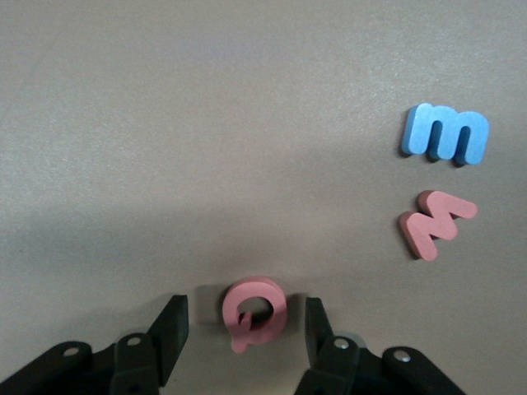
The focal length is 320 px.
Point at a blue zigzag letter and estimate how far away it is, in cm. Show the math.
Location: (441, 131)
Opposite edges: (406, 126), (486, 141)
Apparent size = √((486 − 406)² + (141 − 126)²) = 81 px
Actual size ≈ 3.7 cm
Distance from the camera = focal length × actual size / apparent size = 320 × 3.7 / 81 = 14.6 cm
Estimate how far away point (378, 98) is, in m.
0.152
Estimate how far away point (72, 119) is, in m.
0.150
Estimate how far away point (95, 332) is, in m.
0.163
